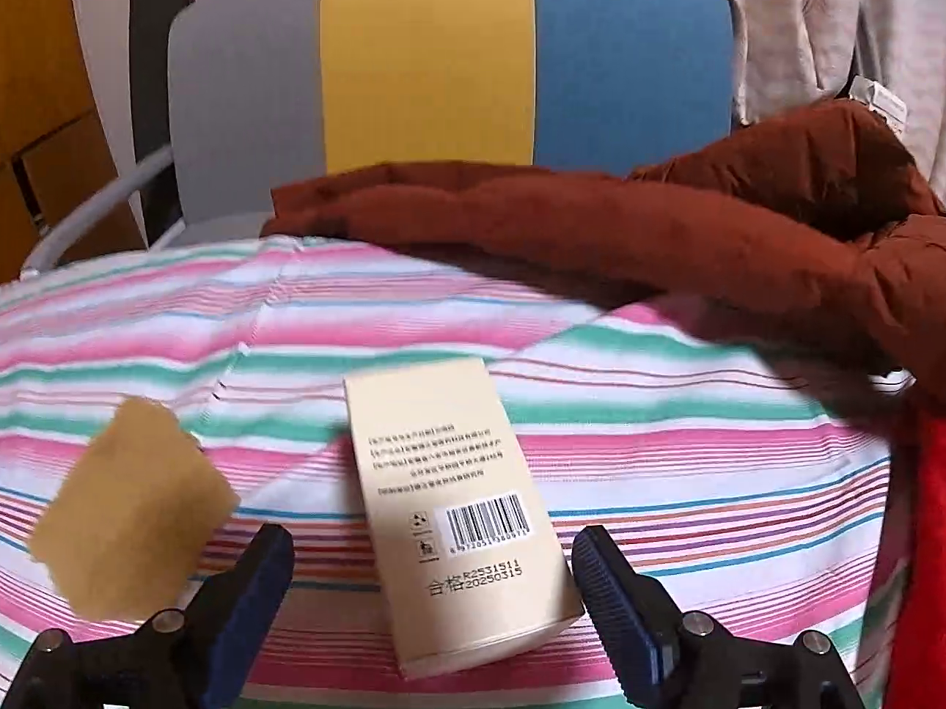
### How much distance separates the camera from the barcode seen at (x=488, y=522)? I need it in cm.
Maybe 11.9 centimetres.

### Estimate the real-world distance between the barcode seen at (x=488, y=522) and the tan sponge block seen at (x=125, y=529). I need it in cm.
Roughly 11.3 centimetres.

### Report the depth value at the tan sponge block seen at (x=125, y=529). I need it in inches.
Approximately 4.6 inches.

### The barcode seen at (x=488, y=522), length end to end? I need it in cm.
About 2.2 centimetres, I think.

